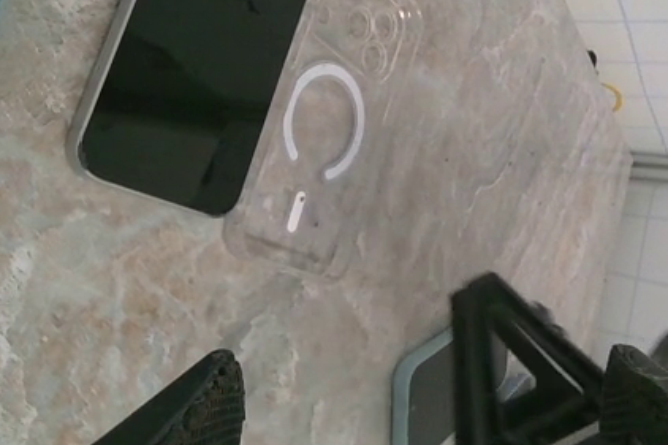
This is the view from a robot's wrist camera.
the phone side relative to gripper (left/right) ... left
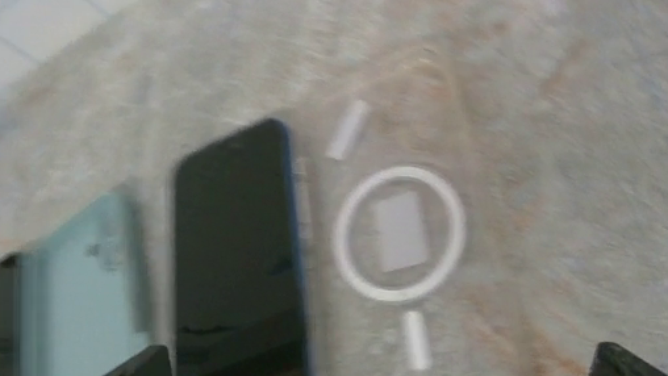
the blue-edged phone side relative to gripper (left/right) ... left
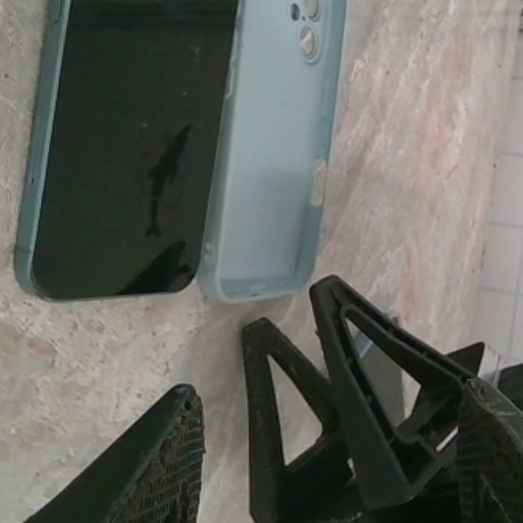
the phone @ 137,75 side relative to gripper (left/right) ... left
